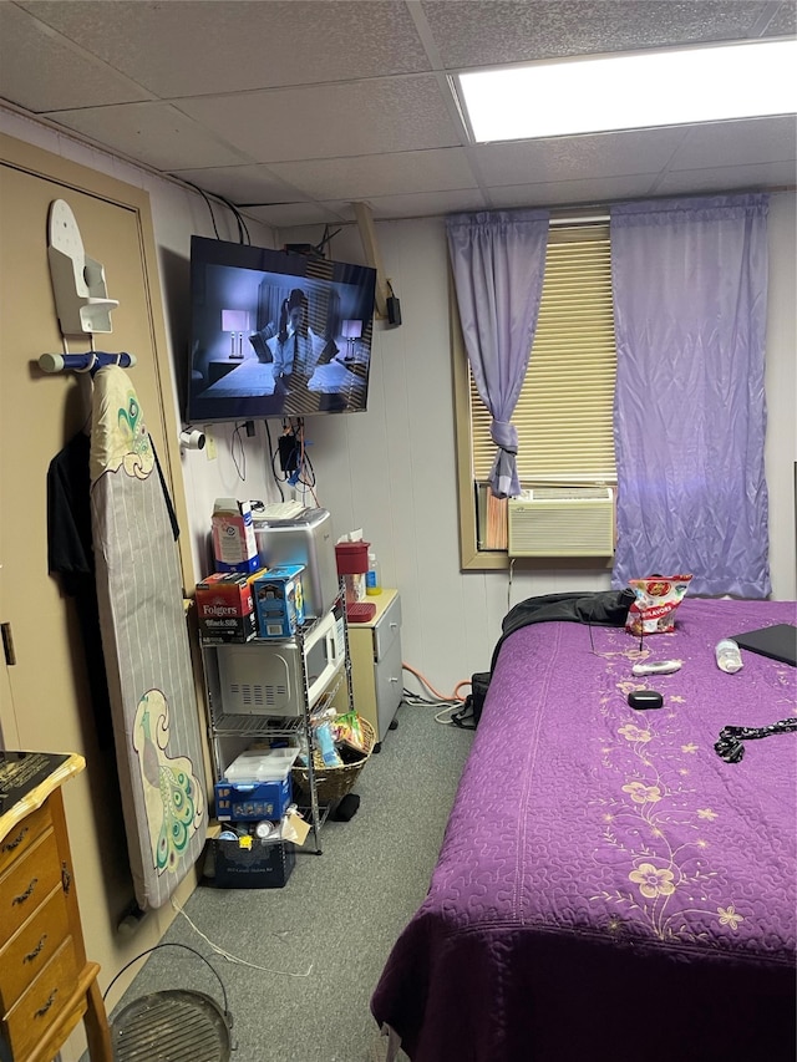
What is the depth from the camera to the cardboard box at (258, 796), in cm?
267.2
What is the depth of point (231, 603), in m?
2.584
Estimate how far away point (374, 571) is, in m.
3.812
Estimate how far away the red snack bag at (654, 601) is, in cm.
279.5
